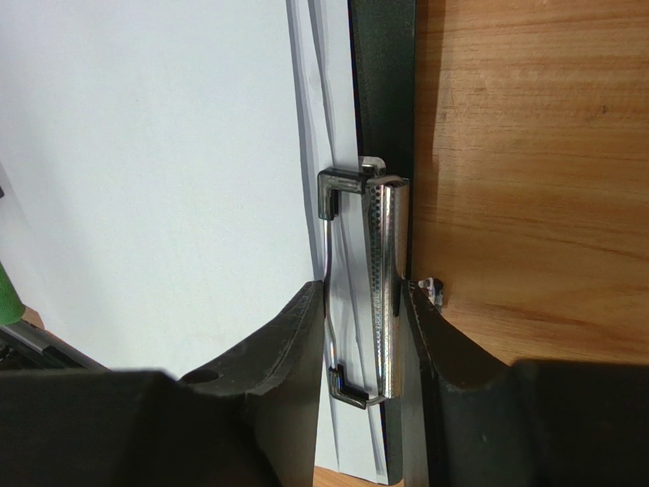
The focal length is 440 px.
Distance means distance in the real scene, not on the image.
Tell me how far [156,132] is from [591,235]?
0.174m

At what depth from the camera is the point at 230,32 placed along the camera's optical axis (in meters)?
0.145

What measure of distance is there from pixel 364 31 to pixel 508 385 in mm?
110

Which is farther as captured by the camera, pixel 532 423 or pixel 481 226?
pixel 481 226

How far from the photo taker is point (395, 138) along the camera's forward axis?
0.130 m

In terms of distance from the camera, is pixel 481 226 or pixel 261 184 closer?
pixel 481 226

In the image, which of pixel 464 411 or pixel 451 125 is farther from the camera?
pixel 451 125

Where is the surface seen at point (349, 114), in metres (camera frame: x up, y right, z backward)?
(0.040, 0.008, -0.134)

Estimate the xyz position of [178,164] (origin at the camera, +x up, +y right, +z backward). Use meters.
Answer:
(0.035, -0.063, -0.196)

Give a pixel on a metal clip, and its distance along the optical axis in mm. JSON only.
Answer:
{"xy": [378, 254], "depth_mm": 140}

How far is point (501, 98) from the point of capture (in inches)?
4.42

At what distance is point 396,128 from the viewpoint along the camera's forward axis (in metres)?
0.128

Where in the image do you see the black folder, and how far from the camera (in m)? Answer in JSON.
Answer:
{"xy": [385, 82], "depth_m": 0.124}

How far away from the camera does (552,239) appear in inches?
4.69

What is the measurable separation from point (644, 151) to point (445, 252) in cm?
6.3

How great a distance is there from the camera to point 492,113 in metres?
0.115

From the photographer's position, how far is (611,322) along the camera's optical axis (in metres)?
0.118

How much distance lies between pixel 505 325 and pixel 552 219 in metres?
0.041

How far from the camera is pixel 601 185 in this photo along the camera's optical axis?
10.6 cm
